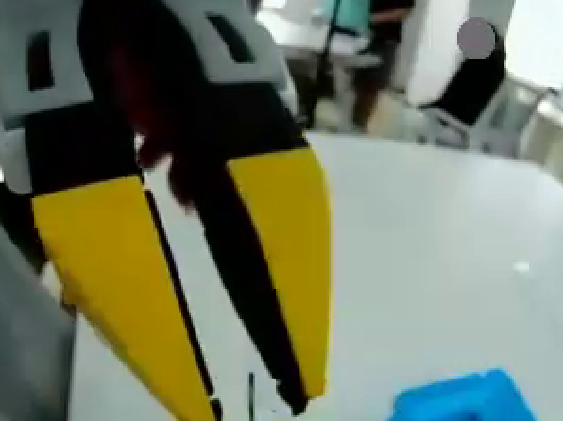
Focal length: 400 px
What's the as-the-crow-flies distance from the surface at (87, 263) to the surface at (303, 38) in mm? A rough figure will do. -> roughly 2396 mm
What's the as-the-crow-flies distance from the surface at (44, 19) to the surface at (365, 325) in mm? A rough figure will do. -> roughly 380 mm
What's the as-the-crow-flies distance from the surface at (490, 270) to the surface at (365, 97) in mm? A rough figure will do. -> roughly 2098 mm
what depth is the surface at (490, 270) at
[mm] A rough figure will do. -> roughly 523 mm
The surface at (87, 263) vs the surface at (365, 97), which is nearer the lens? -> the surface at (87, 263)
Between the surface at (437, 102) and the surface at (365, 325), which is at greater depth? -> the surface at (437, 102)
